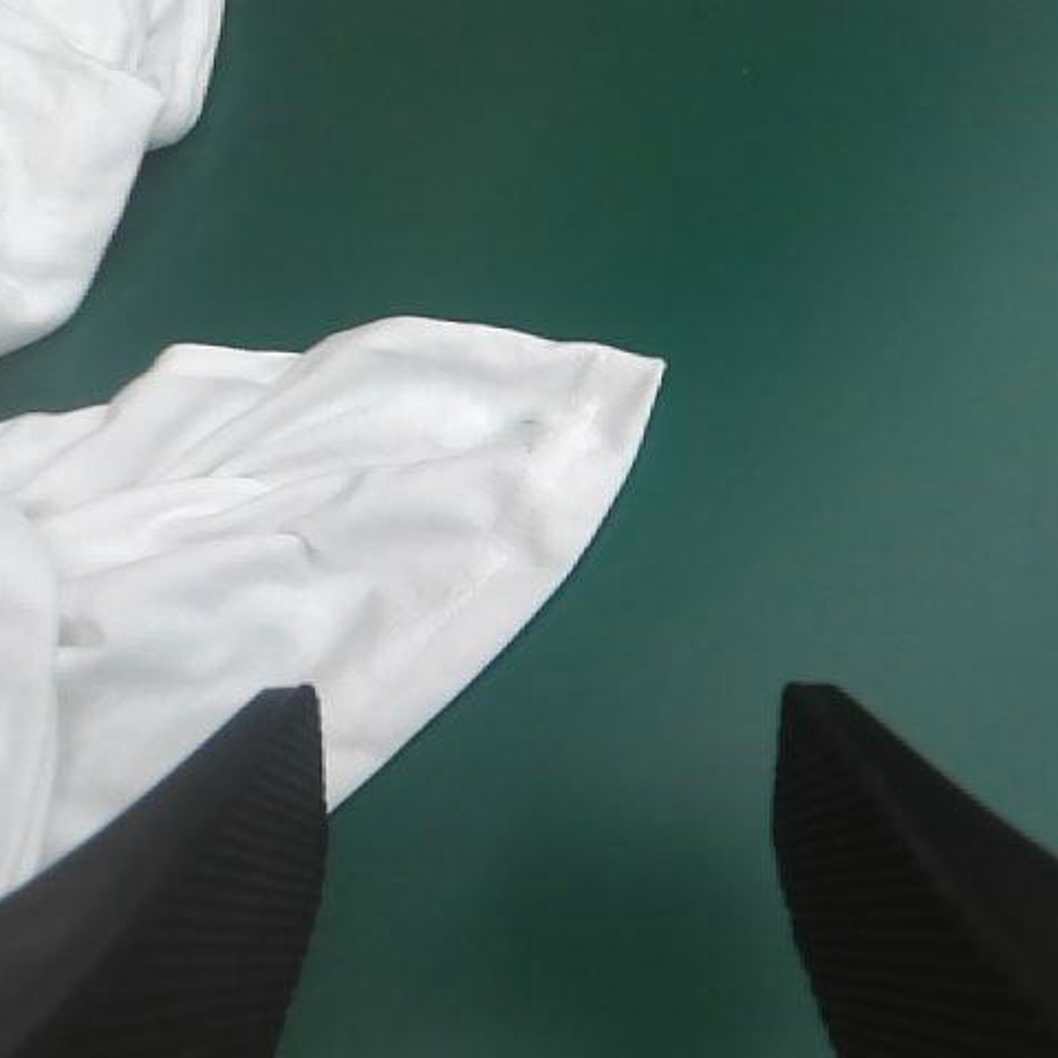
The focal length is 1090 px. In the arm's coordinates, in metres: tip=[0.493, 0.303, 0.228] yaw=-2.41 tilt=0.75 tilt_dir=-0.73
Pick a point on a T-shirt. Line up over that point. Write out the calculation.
T-shirt: pixel (113, 574)
Spot straight below the gripper: (585, 843)
Error right in the image ~ -0.111 m
Error up in the image ~ 0.058 m
Image right, in the arm's axes = (cos(yaw), sin(yaw)) = (cos(-2.41), sin(-2.41)) = (-0.744, -0.668)
Image up, in the arm's axes = (-sin(yaw), cos(yaw)) = (0.668, -0.744)
Move = error right * image right + error up * image up = -0.111 * (-0.744, -0.668) + 0.058 * (0.668, -0.744) = (0.121, 0.031) m
Goal = tip + move = (0.493, 0.303) + (0.121, 0.031) = (0.614, 0.334) m
Length of the move = sqrt(0.121**2 + 0.031**2) = 0.125 m
Lined up already (within 0.02 m)? 0.125 >= 0.02, so no
